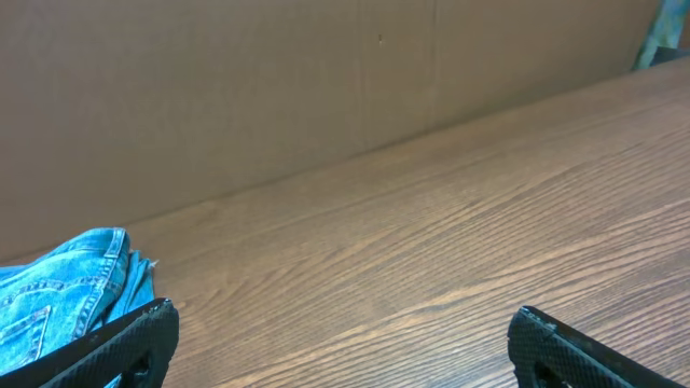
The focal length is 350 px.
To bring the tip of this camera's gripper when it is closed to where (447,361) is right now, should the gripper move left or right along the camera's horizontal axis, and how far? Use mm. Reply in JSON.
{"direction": "right", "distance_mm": 79}

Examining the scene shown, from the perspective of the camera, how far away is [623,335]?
0.257 m

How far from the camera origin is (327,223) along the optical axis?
46.9 centimetres

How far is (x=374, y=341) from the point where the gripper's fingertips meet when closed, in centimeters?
21.9

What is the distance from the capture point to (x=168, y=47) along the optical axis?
456 millimetres

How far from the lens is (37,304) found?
32.7 cm

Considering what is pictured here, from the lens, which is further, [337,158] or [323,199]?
[337,158]

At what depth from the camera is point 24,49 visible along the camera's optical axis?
0.412m

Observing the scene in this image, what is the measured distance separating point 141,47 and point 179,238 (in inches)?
10.26

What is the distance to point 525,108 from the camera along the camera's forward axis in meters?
0.696

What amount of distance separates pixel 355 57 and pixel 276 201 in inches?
10.09

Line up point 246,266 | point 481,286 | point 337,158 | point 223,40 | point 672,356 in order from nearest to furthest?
point 672,356
point 481,286
point 246,266
point 223,40
point 337,158

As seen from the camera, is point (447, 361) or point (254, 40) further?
point (254, 40)

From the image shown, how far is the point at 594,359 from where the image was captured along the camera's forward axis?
0.065 meters

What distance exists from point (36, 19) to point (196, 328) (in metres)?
0.398

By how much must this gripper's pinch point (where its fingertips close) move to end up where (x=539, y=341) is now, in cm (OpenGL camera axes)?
(4.6, -0.1, 1.4)

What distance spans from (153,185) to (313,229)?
0.288 meters

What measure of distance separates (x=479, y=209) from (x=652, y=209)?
174 millimetres

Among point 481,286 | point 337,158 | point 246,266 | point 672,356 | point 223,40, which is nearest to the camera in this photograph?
point 672,356

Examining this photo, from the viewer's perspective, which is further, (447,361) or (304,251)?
(304,251)

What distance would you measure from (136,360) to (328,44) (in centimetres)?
51.4

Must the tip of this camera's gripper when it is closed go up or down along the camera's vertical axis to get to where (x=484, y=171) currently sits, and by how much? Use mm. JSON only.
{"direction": "up", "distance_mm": 67}

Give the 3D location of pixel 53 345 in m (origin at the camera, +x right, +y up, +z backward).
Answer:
(-0.249, -0.128, -0.295)

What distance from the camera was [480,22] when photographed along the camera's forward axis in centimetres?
60.3

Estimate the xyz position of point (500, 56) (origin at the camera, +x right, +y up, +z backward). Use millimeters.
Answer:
(294, 263, -660)

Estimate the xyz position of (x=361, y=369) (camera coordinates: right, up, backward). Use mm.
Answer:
(12, -137, -274)

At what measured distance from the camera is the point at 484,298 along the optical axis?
31.1 centimetres
